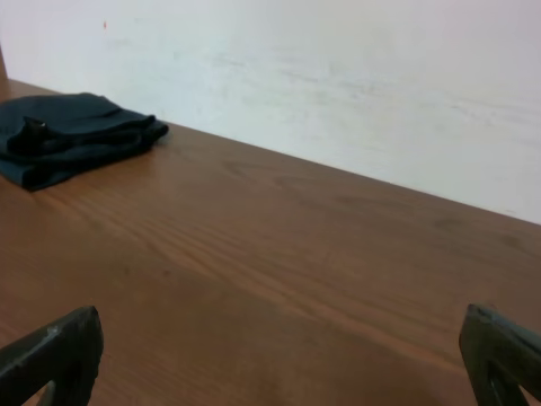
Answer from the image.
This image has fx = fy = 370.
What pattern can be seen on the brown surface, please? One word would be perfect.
Woodgrain
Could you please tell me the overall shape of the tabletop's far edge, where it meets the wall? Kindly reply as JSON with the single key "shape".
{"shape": "straight"}
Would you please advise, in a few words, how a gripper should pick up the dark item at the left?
Pinch a fold and lift gently
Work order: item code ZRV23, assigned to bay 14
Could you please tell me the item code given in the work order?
ZRV23
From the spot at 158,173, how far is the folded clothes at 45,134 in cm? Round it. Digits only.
15
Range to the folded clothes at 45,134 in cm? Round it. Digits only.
49
